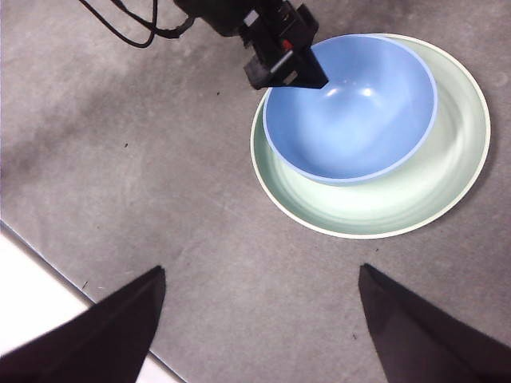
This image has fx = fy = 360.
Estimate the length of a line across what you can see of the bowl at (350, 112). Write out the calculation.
Real size ≈ 13.3 cm
Edge pixels: (294, 168), (412, 51)
Size in the image = √((412 - 294)² + (168 - 51)²) = 166 px
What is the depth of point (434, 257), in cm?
28.7
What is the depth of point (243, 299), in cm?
31.8
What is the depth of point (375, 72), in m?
0.332
